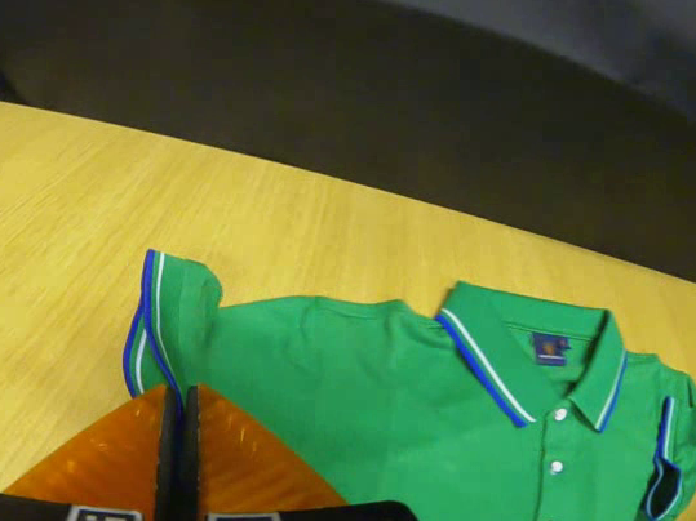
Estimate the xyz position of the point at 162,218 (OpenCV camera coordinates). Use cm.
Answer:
(-11.1, -2.8, 23.0)

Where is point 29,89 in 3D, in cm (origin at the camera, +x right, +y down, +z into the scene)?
(-25.6, -16.6, 24.1)

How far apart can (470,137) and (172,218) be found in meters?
0.218

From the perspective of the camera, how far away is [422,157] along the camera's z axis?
297mm

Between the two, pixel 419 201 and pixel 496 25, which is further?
pixel 419 201

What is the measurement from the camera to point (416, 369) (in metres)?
0.209

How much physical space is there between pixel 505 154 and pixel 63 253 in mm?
309

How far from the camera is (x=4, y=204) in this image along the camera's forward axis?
192mm

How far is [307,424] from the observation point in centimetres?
16.9

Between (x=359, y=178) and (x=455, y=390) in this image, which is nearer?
(x=455, y=390)

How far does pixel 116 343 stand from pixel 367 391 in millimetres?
121

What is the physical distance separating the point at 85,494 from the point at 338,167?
0.282 m

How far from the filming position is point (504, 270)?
0.977 ft

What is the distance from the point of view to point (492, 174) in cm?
30.6

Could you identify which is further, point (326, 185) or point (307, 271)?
point (326, 185)

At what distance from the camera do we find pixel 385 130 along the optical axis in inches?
11.11

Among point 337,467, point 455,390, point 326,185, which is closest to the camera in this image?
point 337,467

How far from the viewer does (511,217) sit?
0.335 metres

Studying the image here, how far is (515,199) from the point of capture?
0.322m

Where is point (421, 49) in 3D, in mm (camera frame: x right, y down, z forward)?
(60, -149, 238)

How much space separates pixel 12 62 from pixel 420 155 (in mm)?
345

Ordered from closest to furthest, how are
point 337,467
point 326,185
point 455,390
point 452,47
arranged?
point 337,467
point 455,390
point 452,47
point 326,185

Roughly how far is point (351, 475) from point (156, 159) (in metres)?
0.266
